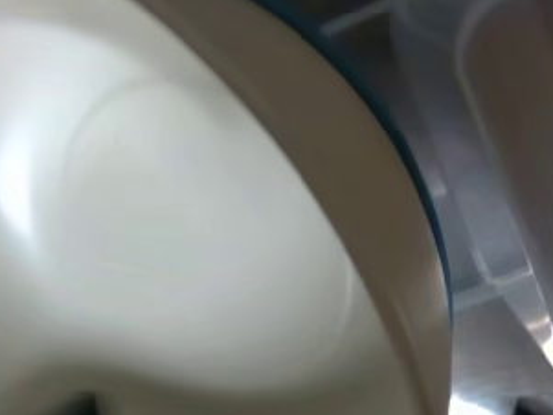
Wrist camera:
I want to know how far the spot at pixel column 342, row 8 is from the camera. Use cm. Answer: 19.0 cm
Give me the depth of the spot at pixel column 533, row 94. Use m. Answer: 0.188 m
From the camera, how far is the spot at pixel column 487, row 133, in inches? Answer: 7.6 in
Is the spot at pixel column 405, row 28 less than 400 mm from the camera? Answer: yes
